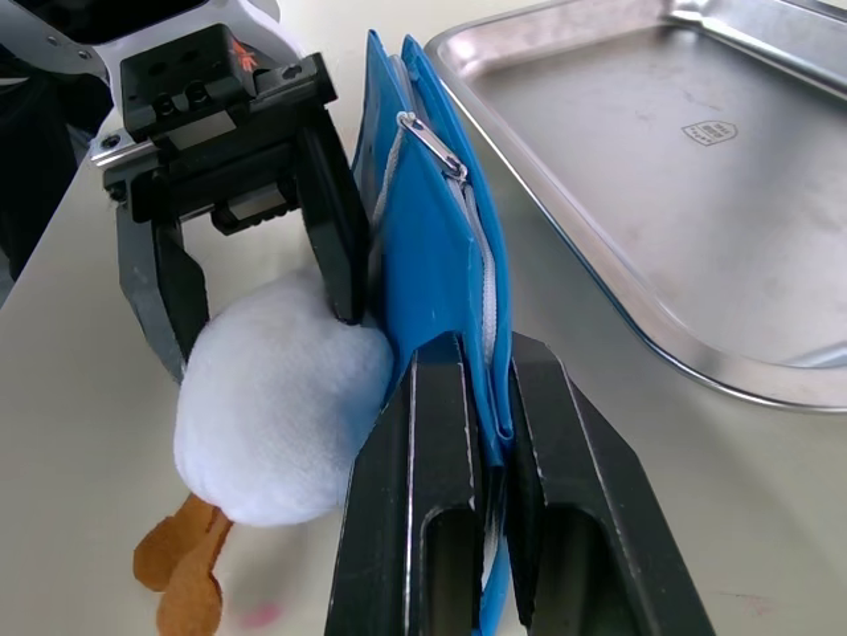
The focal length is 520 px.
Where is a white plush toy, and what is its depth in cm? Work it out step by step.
Location: (286, 383)
Edges: (230, 518), (323, 288)
Span in the image = sqrt((323 - 230)^2 + (518 - 288)^2) = 248 px
Real span: about 5.9 cm
Depth = focal length * real span / span in the image = 520 * 5.9 / 248 = 12.4 cm
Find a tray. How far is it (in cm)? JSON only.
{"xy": [671, 131], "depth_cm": 26.7}
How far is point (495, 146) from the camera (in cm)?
24.0
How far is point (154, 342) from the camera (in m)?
0.14
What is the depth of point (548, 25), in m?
0.33
